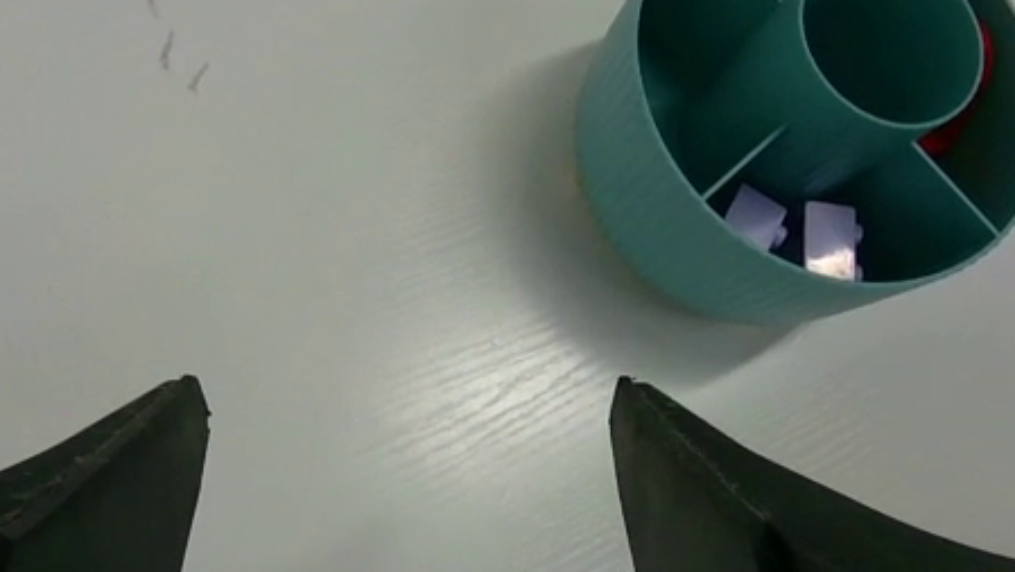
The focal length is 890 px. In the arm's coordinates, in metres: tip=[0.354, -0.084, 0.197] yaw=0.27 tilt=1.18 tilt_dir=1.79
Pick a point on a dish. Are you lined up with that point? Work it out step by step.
Dish: at (618, 134)
Where the gripper would land if lowered vertically: (365, 494)
Error right in the picture ~ 0.082 m
Error up in the picture ~ 0.115 m
Picture right, in the arm's axes = (cos(yaw), sin(yaw)) = (cos(0.27), sin(0.27)) = (0.964, 0.267)
Picture up, in the arm's axes = (-sin(yaw), cos(yaw)) = (-0.267, 0.964)
Move = error right * picture right + error up * picture up = 0.082 * (0.964, 0.267) + 0.115 * (-0.267, 0.964) = (0.048, 0.133) m
Goal = tip + move = (0.354, -0.084) + (0.048, 0.133) = (0.402, 0.049) m
Distance to move = sqrt(0.048**2 + 0.133**2) = 0.141 m
Lined up (within 0.02 m)? 0.141 >= 0.02, so no
